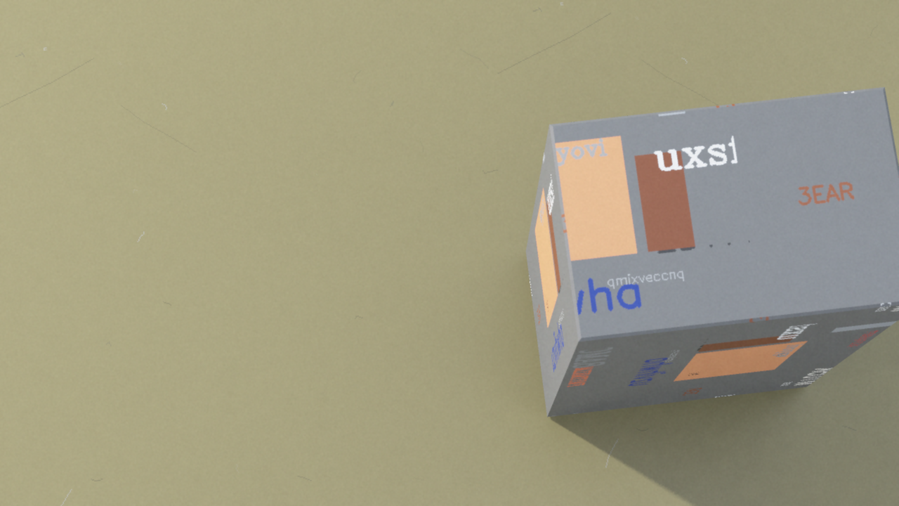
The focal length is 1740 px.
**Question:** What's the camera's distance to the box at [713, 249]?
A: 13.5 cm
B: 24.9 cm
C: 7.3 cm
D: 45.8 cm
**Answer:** D

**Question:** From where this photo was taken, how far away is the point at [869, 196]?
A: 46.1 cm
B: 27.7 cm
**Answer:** A

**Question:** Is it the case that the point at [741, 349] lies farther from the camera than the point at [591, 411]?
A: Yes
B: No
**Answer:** B

